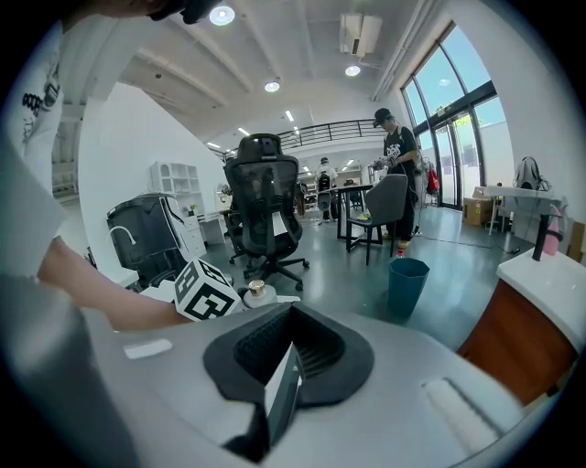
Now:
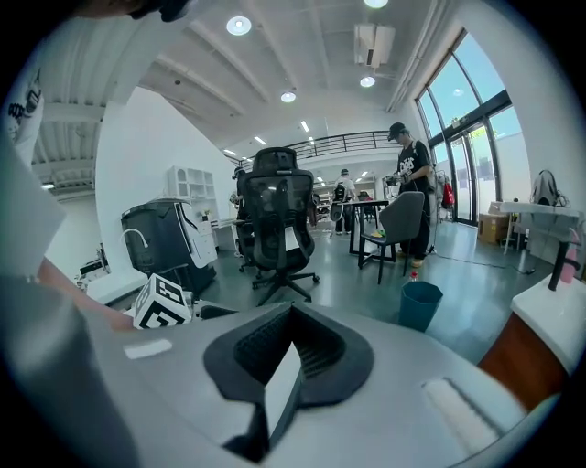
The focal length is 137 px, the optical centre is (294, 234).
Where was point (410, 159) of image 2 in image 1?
[396, 145]
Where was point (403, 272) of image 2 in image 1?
[390, 254]
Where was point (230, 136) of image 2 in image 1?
[212, 128]
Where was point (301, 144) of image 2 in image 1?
[286, 134]
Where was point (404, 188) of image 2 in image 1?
[390, 171]
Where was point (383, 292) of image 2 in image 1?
[371, 272]
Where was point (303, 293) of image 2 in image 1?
[294, 278]
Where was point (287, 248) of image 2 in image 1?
[276, 233]
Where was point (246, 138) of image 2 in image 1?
[230, 130]
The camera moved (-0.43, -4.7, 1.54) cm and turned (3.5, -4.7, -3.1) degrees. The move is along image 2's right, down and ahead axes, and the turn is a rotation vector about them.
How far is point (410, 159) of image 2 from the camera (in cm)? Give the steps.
Match in image 1: (396, 145)
Lens distortion: too large to triangulate
Depth by eye ~ 110.5 cm
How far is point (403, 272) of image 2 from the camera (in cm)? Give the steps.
Match in image 1: (390, 254)
Lens distortion: too large to triangulate
Depth by eye ~ 113.0 cm
